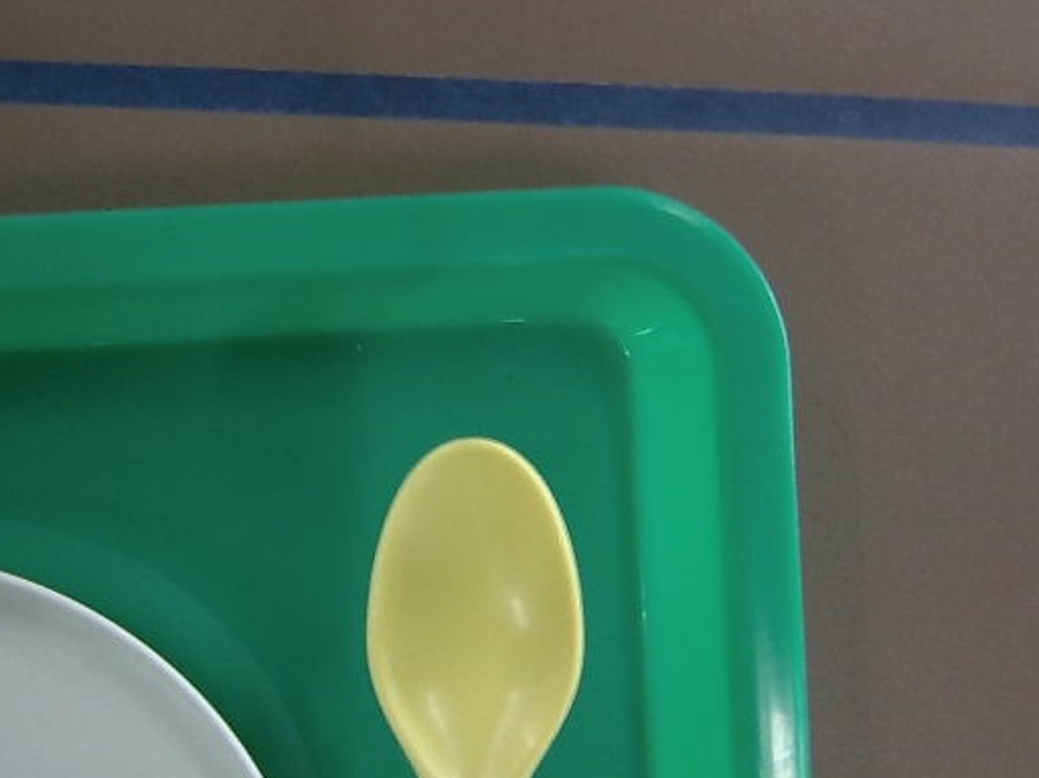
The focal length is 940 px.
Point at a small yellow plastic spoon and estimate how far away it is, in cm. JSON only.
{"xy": [472, 604], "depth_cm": 15.2}
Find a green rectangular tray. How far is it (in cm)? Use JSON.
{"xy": [163, 414], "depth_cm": 21.4}
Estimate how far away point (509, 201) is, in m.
0.182
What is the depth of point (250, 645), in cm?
21.5
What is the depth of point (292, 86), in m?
0.213
